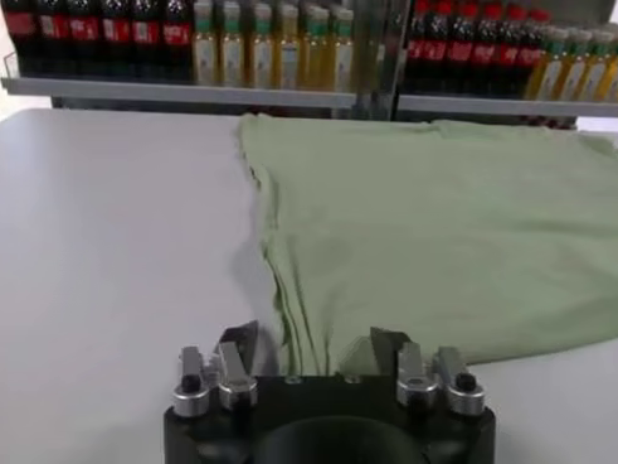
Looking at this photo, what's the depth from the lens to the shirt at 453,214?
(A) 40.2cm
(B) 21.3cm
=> (A)
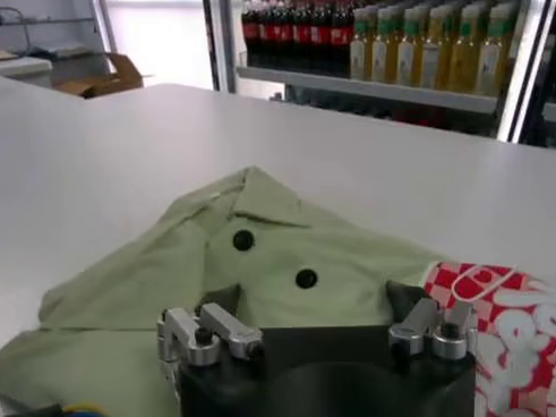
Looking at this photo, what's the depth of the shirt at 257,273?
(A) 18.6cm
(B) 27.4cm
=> (B)
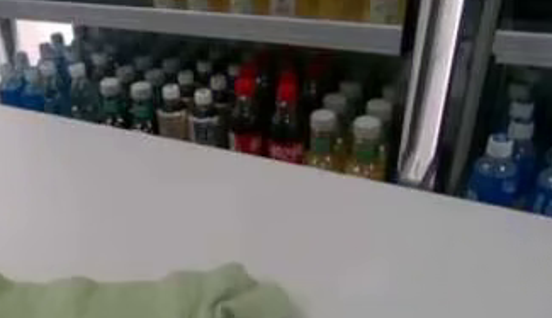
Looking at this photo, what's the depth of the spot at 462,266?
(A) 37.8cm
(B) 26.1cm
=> (B)
